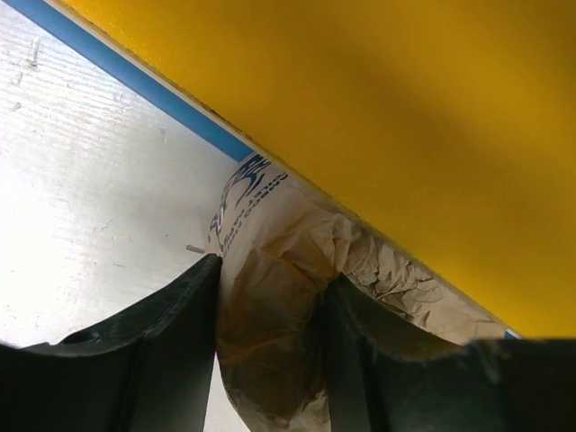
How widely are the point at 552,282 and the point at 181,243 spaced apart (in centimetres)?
17.8

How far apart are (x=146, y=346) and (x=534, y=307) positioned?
0.366 feet

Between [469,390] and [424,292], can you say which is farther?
[424,292]

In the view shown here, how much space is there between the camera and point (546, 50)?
0.324ft

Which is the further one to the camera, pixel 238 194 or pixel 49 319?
pixel 49 319

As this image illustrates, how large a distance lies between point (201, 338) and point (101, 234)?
0.131 metres

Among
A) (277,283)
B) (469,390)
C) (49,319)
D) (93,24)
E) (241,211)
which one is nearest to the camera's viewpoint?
(469,390)

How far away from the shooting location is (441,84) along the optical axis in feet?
0.304

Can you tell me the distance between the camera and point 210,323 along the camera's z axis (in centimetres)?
11.8

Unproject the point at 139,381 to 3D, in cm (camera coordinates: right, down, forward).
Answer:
(-2.5, 2.7, 6.3)

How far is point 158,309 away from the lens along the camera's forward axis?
0.091 m

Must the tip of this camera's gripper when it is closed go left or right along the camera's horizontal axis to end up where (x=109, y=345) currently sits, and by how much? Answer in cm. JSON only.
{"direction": "left", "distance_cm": 2.3}

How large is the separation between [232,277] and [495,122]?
0.272 ft

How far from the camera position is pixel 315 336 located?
0.385 ft

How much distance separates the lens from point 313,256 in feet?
0.373

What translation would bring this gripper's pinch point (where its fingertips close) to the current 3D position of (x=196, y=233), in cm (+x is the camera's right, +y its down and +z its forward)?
(-4.6, -0.9, 7.8)

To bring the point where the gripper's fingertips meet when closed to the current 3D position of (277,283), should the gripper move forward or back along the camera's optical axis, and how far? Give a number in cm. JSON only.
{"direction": "back", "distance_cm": 3.7}

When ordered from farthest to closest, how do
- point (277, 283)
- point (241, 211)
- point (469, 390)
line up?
point (241, 211), point (277, 283), point (469, 390)

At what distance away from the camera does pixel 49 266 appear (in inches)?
8.11

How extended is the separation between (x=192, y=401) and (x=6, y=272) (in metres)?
0.161

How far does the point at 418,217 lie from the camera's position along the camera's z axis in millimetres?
99

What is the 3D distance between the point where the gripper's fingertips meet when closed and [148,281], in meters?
0.106

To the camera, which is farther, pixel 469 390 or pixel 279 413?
pixel 279 413

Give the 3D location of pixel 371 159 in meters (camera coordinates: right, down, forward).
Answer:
(0.019, -0.013, 0.091)

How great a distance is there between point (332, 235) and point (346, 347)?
0.138ft

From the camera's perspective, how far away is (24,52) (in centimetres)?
18.4

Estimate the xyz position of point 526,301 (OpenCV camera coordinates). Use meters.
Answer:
(0.071, 0.026, 0.116)
